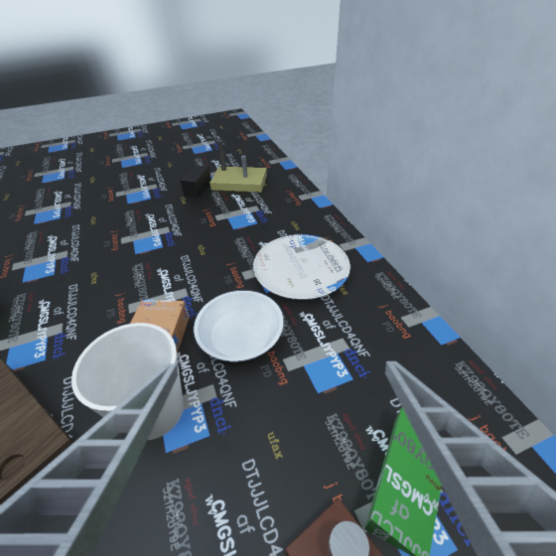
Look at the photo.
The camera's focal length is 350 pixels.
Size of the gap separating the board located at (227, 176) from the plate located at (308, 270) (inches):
6.1
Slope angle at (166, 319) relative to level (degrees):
0
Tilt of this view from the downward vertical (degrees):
46
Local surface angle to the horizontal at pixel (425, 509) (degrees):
35
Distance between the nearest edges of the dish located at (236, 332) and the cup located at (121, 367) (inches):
1.5
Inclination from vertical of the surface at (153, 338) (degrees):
8
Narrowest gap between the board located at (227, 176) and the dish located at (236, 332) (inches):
10.8
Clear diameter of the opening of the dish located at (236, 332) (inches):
3.6
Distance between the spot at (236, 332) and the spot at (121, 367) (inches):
5.0
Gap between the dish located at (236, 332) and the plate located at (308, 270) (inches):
0.9
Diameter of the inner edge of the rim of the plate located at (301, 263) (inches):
5.0
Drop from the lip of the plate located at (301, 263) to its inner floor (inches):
0.3
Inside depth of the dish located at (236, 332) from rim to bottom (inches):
0.7
